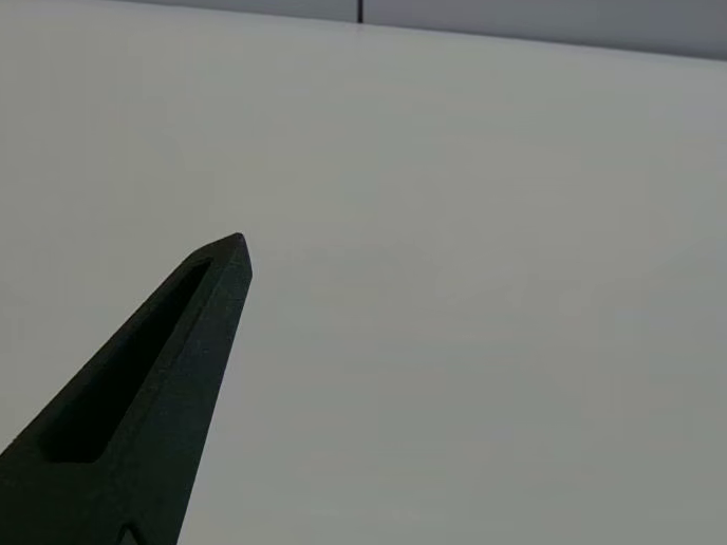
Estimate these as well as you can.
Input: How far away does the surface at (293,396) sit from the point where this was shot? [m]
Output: 0.271 m
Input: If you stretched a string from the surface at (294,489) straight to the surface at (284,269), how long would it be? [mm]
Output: 127 mm
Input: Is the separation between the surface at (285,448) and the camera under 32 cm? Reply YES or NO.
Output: YES
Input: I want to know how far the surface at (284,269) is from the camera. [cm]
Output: 33.7 cm
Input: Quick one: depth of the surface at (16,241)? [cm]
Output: 35.5 cm
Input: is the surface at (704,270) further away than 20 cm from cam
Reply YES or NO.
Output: YES
